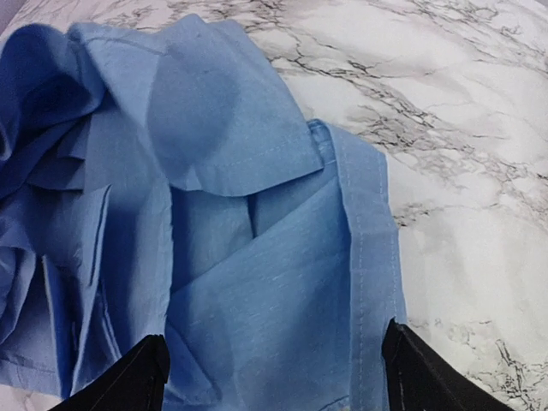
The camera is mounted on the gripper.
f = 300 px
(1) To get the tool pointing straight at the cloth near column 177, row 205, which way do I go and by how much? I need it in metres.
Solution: left: 0.050 m / up: 0.018 m
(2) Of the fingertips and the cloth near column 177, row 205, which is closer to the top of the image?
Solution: the cloth near column 177, row 205
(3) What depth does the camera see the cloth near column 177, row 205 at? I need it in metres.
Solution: 0.157 m
